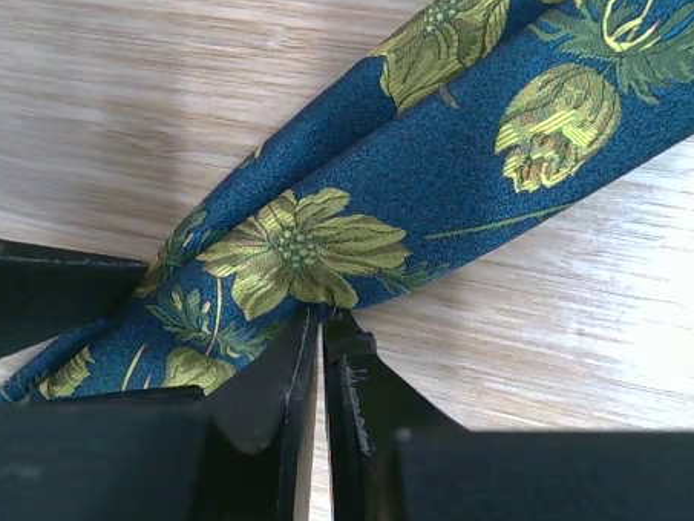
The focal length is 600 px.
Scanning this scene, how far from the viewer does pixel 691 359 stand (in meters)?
0.134

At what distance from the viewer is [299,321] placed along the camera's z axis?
136 millimetres

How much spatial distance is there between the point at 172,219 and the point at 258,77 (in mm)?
44

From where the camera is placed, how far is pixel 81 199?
0.159m

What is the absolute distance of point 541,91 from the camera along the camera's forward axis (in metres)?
0.109

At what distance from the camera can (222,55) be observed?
13.8 centimetres

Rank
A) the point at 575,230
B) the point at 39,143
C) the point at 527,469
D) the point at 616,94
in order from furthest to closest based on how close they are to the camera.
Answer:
the point at 39,143 > the point at 575,230 > the point at 616,94 > the point at 527,469

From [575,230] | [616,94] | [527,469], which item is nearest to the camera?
[527,469]

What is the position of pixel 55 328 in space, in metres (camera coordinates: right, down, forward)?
(-0.072, 0.017, 0.147)

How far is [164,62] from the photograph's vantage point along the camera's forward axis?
142 millimetres

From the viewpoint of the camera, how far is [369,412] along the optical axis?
0.086 m

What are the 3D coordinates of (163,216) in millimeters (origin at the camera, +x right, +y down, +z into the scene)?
(-48, -11, 155)

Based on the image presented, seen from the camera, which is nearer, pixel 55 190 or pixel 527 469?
pixel 527 469

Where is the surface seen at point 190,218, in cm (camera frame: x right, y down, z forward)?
(-3.7, -1.0, 14.3)

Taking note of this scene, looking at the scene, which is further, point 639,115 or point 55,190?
point 55,190

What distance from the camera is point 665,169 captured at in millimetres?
124

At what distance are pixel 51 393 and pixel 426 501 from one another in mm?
147

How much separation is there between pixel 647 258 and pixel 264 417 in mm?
92

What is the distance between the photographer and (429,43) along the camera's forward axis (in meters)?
0.120

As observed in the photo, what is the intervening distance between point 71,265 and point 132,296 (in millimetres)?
21

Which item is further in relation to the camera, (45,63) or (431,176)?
(45,63)

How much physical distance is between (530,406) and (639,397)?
0.96 inches
